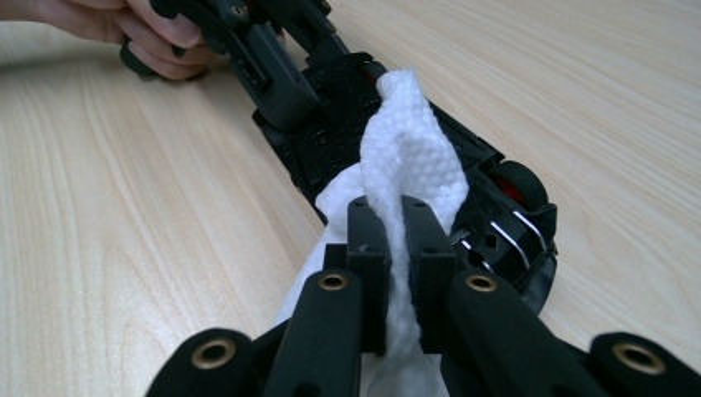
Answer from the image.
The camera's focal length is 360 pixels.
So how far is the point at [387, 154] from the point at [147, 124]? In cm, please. about 17.1 centimeters
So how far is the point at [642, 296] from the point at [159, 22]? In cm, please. about 25.0 centimeters
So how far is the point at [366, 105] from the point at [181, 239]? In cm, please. about 10.0 centimeters
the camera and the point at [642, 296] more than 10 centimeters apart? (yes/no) yes
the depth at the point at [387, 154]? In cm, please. about 9.2 centimeters
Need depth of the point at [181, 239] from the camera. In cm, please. about 15.5 centimeters
